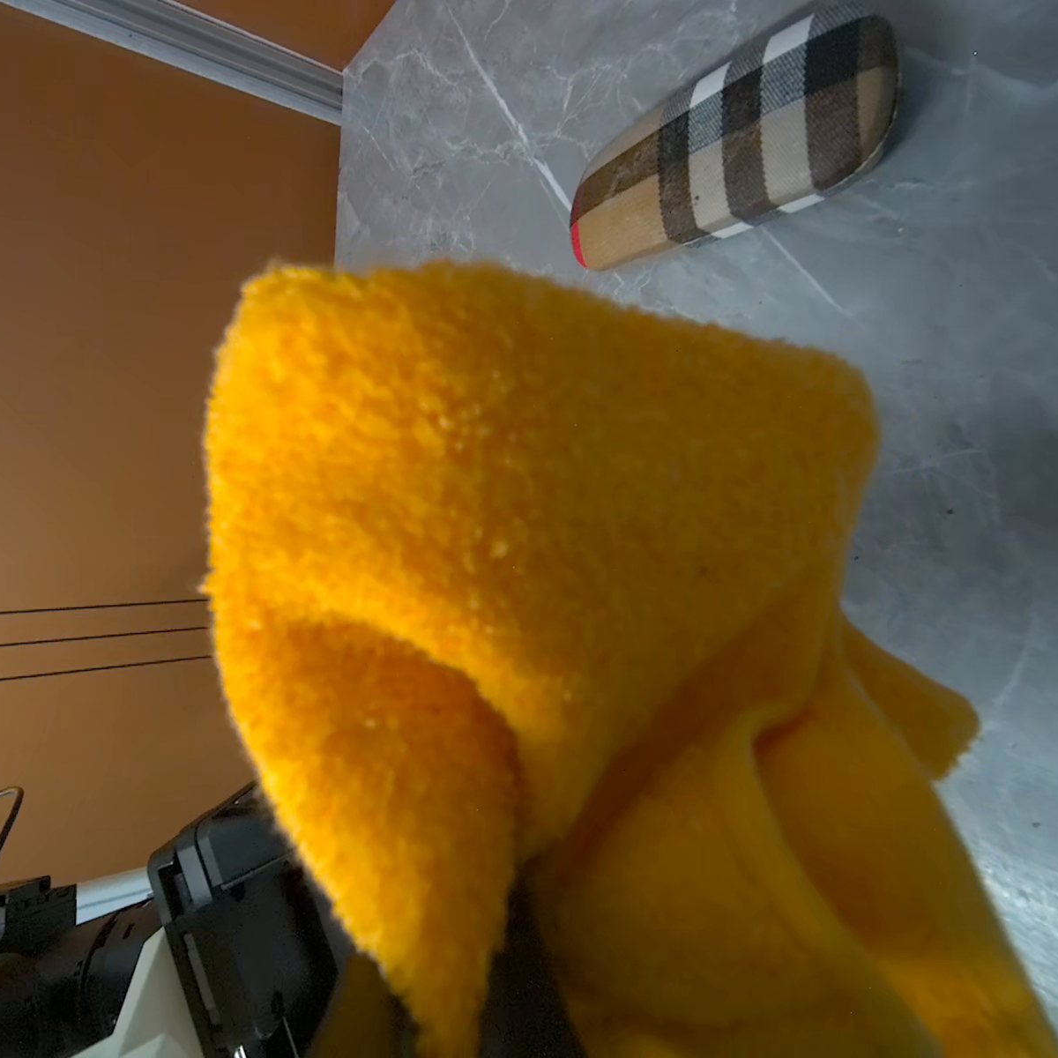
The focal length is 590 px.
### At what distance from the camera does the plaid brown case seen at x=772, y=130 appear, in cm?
The depth is 23.4 cm.

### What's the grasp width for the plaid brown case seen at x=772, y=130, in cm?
Probably around 6.6 cm.

